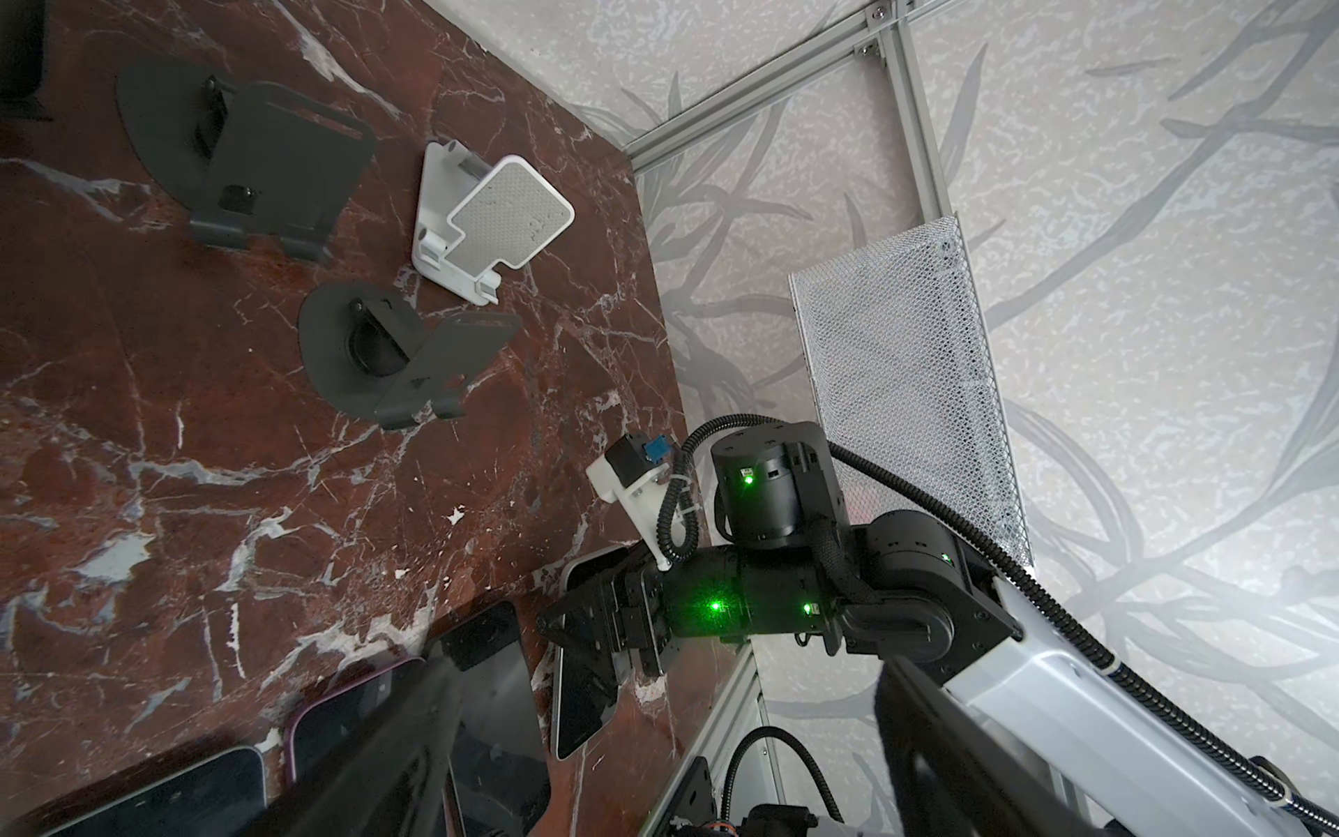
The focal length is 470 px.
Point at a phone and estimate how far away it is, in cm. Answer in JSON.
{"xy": [499, 789], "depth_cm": 30.8}
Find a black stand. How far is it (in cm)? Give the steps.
Pixel: (258, 155)
Opposite edges: (213, 245), (253, 82)
Apparent size = √((253 − 213)² + (245 − 82)²) = 168 px
True size ≈ 8.1 cm
Distance = focal length × true size / apparent size = 470 × 8.1 / 168 = 22.7 cm
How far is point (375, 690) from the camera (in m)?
0.253
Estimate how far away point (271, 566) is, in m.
0.232
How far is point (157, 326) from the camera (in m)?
0.214
